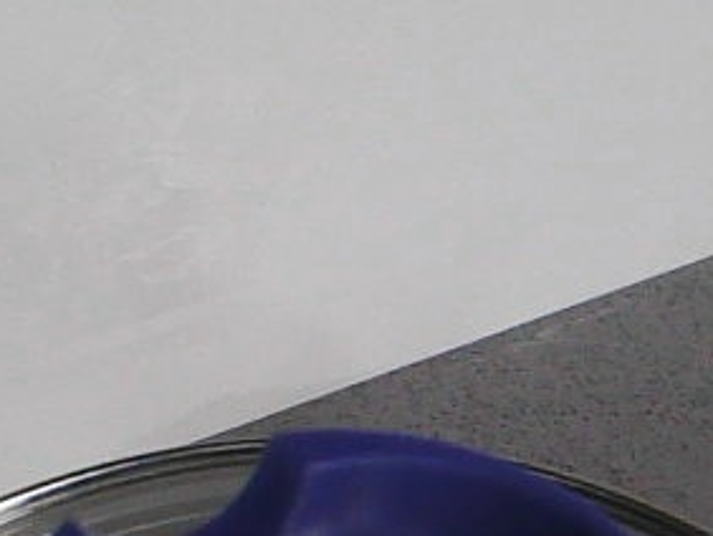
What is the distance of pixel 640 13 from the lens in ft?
1.561

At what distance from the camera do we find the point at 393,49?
0.418 m

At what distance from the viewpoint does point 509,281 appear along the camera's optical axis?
494 millimetres

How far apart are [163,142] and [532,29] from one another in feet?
0.481

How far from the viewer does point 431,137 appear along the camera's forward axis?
443 mm

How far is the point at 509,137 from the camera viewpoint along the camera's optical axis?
464 millimetres

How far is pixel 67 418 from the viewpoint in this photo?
40.5 centimetres

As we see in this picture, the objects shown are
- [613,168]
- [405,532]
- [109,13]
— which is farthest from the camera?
[613,168]

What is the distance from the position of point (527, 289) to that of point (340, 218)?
104mm

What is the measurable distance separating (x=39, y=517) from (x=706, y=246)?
41.6 cm

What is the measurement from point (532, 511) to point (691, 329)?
0.410m

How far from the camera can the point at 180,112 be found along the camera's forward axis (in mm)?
382

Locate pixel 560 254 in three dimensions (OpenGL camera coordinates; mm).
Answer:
(82, 5, -505)

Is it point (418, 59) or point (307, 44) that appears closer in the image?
point (307, 44)

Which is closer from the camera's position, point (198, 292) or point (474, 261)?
point (198, 292)

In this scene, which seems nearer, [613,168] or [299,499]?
[299,499]

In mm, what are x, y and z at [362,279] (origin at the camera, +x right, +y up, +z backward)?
(2, -4, -451)

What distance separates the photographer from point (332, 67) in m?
0.407

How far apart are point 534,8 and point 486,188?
6.7 cm

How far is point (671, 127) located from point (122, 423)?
0.252 m

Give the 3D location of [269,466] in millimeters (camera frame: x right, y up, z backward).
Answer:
(-7, -17, -103)

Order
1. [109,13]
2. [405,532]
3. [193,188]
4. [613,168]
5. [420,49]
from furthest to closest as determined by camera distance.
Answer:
[613,168] → [420,49] → [193,188] → [109,13] → [405,532]

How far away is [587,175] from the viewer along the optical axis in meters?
0.495
